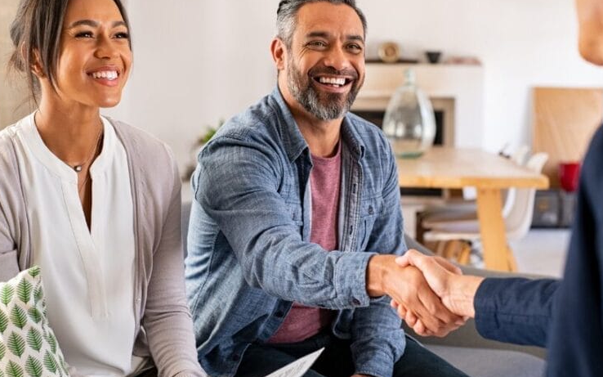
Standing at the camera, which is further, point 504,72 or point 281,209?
point 504,72

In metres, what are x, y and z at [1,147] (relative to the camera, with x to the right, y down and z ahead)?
(-0.51, -0.07, 1.55)

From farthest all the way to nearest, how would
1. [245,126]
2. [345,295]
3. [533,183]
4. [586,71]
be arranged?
1. [586,71]
2. [533,183]
3. [245,126]
4. [345,295]

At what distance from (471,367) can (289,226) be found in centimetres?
73

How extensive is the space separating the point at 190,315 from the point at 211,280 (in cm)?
15

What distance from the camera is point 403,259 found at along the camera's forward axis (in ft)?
5.25

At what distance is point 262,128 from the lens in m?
1.91

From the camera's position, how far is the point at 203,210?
6.27ft

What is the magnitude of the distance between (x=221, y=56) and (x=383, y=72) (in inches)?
58.2

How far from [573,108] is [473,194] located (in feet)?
7.81

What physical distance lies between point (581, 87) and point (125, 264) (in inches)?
287

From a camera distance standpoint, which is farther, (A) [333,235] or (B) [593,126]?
(B) [593,126]

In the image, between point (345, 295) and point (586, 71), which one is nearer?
point (345, 295)

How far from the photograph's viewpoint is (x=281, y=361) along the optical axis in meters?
1.85

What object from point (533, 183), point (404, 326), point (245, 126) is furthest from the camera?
point (533, 183)

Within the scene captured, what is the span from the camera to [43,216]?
5.11ft

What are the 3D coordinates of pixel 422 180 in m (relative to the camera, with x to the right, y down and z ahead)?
(0.50, -0.03, 3.72)

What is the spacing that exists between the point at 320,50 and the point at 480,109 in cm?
642

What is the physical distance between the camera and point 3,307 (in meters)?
1.30

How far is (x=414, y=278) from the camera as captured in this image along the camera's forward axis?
156cm

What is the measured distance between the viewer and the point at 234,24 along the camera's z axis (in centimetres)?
820

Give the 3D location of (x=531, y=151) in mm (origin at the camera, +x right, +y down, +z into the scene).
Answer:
(2124, -340, 8313)

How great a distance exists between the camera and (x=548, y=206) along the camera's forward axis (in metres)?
7.93
